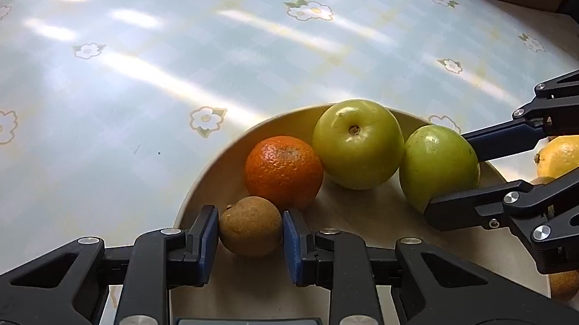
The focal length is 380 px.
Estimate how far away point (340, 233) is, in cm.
11.0
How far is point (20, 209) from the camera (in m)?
0.17
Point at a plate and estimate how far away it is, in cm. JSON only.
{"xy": [204, 188], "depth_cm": 16.7}
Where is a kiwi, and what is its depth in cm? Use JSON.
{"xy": [249, 226], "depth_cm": 14.5}
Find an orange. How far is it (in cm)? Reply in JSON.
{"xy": [284, 170], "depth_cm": 16.7}
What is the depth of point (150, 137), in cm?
21.3
